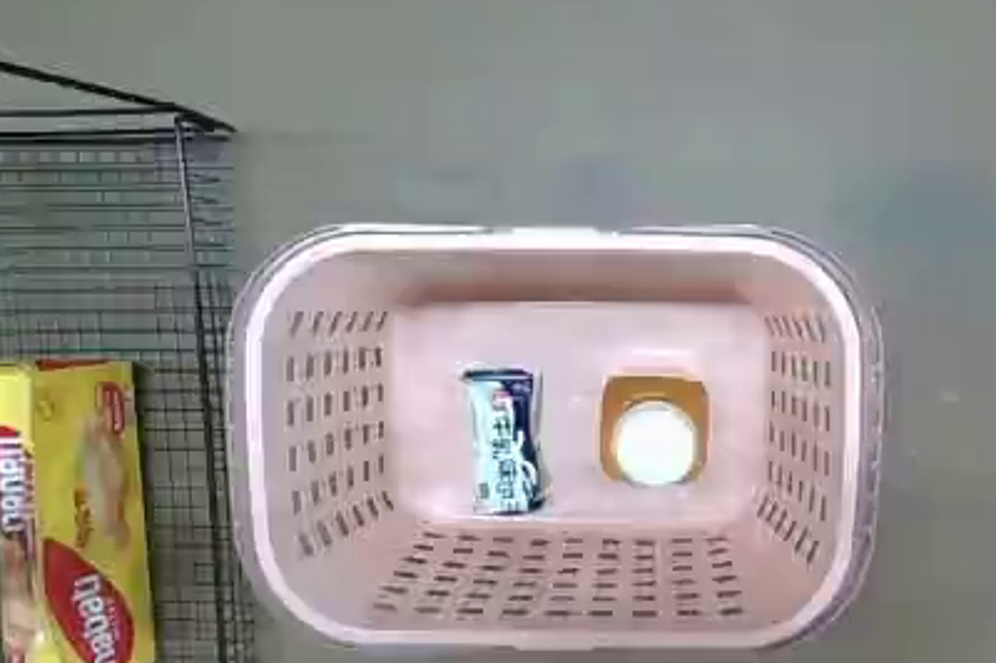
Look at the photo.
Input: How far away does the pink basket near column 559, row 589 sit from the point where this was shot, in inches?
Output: 20.7 in.
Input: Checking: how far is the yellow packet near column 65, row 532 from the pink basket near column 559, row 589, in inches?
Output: 11.3 in.
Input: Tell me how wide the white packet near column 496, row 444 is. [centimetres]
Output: 3.7 cm.
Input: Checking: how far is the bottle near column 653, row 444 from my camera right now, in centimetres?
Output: 44.8 cm.
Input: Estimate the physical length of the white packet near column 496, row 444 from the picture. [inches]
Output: 3.5 in.
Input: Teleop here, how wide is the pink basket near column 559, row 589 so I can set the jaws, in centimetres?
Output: 19.8 cm.
